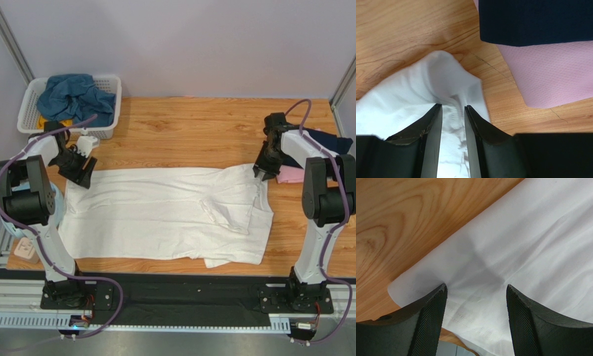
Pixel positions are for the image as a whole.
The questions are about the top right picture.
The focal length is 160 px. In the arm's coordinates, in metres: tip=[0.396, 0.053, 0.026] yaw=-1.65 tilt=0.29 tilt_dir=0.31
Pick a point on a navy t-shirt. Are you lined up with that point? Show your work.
Navy t-shirt: pixel (549, 22)
Going straight down, the gripper lands at: (452, 104)
Gap right in the picture ≈ 0.051 m
Gap up in the picture ≈ 0.082 m
Picture right, in the arm's axes = (cos(yaw), sin(yaw)) = (cos(-1.65), sin(-1.65)) = (-0.079, -0.997)
Picture up, in the arm's axes = (-sin(yaw), cos(yaw)) = (0.997, -0.079)
Move = gap right × picture right + gap up × picture up = 0.051 × (-0.079, -0.997) + 0.082 × (0.997, -0.079) = (0.078, -0.057) m
Target = tip + move = (0.396, 0.053) + (0.078, -0.057) = (0.474, -0.004) m
Distance to move = √(0.078² + (-0.057)²) = 0.097 m
Lined up (within 0.02 m)? 0.097 ≥ 0.02, so no
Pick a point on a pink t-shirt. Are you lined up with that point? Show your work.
Pink t-shirt: pixel (564, 74)
Going straight down, the gripper lands at: (452, 104)
Gap right in the picture ≈ 0.074 m
Gap up in the picture ≈ 0.049 m
Picture right, in the arm's axes = (cos(yaw), sin(yaw)) = (cos(-1.65), sin(-1.65)) = (-0.079, -0.997)
Picture up, in the arm's axes = (-sin(yaw), cos(yaw)) = (0.997, -0.079)
Move = gap right × picture right + gap up × picture up = 0.074 × (-0.079, -0.997) + 0.049 × (0.997, -0.079) = (0.043, -0.078) m
Target = tip + move = (0.396, 0.053) + (0.043, -0.078) = (0.439, -0.025) m
Distance to move = √(0.043² + (-0.078)²) = 0.089 m
Lined up (within 0.02 m)? 0.089 ≥ 0.02, so no
